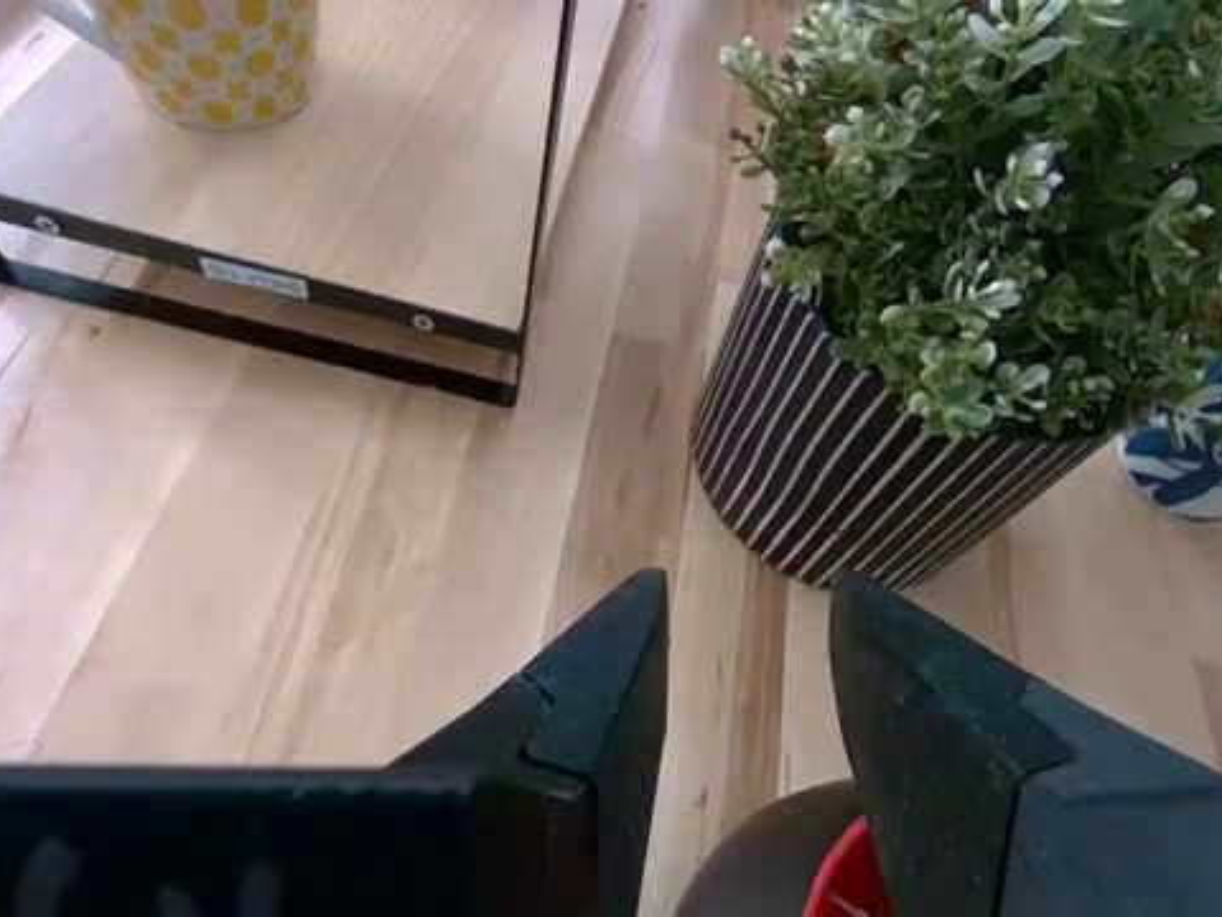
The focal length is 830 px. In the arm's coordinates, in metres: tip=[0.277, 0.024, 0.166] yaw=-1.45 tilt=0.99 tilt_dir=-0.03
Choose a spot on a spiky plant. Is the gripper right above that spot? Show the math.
Spiky plant: pixel (983, 304)
Going straight down, the gripper lands at: (592, 861)
Gap right in the picture ~ 0.064 m
Gap up in the picture ~ 0.091 m
Picture right, in the arm's axes = (cos(yaw), sin(yaw)) = (cos(-1.45), sin(-1.45)) = (0.121, -0.993)
Picture up, in the arm's axes = (-sin(yaw), cos(yaw)) = (0.993, 0.121)
Move = gap right * picture right + gap up * picture up = 0.064 * (0.121, -0.993) + 0.091 * (0.993, 0.121) = (0.098, -0.053) m
New position = tip + move = (0.277, 0.024) + (0.098, -0.053) = (0.375, -0.029) m
Length of the move = sqrt(0.098**2 + (-0.053)**2) = 0.111 m
Lined up (within 0.02 m)? 0.111 >= 0.02, so no
